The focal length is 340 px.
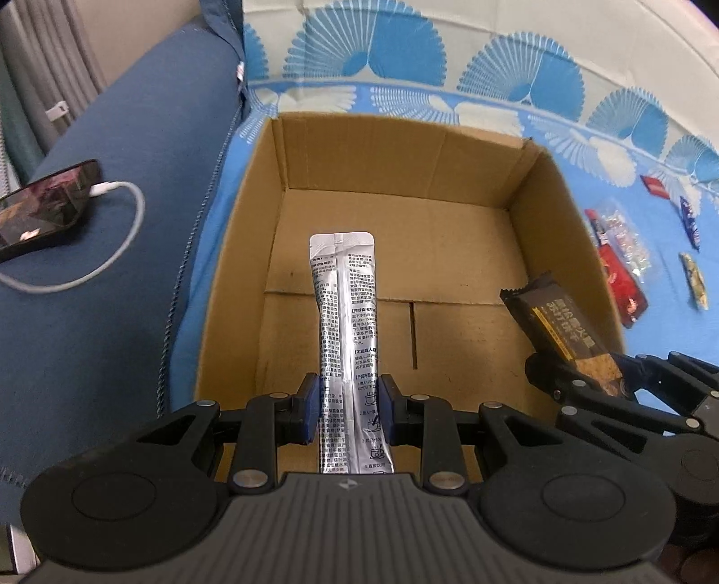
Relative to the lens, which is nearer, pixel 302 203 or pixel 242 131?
pixel 302 203

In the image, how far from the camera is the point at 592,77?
40.6 cm

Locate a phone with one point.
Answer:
(42, 209)

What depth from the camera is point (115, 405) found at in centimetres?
18.9

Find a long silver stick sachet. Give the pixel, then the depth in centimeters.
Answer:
(345, 324), 15.8 centimeters

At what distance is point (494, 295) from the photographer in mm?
311

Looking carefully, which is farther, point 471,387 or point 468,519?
point 471,387

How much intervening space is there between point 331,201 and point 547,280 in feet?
0.789

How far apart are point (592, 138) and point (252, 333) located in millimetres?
723

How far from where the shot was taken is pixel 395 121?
0.910 feet

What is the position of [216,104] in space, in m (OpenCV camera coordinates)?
(-0.174, -0.253, 0.354)

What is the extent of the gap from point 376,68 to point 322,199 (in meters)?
0.308

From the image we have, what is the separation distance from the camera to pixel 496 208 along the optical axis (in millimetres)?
363

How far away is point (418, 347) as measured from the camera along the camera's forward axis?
0.289 meters

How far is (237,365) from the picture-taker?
225 millimetres

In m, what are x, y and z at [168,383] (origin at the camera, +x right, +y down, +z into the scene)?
(-0.166, 0.076, 0.265)

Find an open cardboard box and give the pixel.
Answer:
(405, 148)

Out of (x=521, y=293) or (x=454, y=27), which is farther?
(x=454, y=27)

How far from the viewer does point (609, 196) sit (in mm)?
426

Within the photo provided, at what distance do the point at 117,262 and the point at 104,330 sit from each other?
0.168 ft
